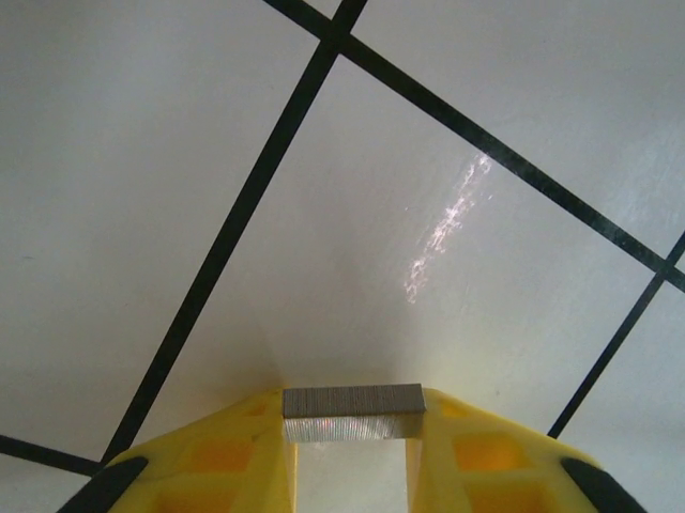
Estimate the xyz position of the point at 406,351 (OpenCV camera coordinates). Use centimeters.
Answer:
(1.5, 2.1, 9.8)

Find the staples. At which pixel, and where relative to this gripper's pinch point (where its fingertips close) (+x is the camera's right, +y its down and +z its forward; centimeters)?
(354,415), offset (0.1, -0.5, -1.6)

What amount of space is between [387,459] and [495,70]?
9.2 cm

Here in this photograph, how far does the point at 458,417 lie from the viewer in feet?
0.25

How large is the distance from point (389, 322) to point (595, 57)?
72mm

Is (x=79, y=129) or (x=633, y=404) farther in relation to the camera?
(x=633, y=404)

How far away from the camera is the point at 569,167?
0.10 metres

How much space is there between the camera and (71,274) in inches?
3.06

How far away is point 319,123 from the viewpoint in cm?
8.0

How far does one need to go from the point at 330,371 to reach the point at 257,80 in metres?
0.06

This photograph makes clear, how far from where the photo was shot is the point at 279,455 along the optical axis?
0.07 metres

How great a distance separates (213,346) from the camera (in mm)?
87

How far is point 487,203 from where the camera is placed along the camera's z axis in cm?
9.2

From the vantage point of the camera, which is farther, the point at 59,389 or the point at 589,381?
the point at 589,381

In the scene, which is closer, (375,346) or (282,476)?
(282,476)

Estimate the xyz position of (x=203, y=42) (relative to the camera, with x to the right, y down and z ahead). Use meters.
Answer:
(-0.024, -0.037, 0.072)

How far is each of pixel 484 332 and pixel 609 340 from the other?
0.124ft

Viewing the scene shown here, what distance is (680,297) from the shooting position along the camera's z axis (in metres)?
0.11
